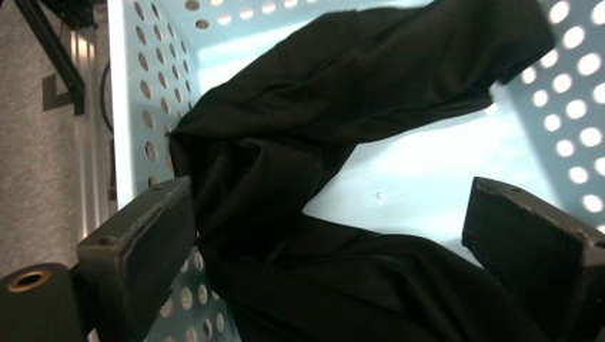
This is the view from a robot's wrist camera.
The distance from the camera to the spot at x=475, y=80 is 17.5 cm.
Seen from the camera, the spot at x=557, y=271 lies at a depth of 6.7 cm.
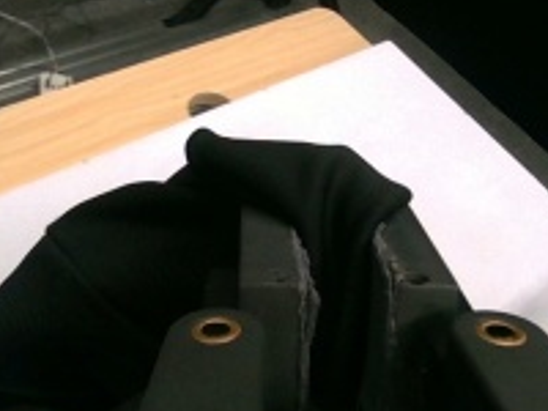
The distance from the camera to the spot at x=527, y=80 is 126.2 cm.
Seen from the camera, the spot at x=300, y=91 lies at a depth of 61.1 cm.
